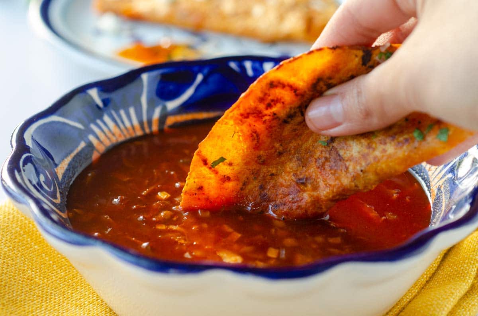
Depth estimate for the golden brown tortilla located at (300, 155), please. (in cm) Reply in plain English.
Depth: 39 cm.
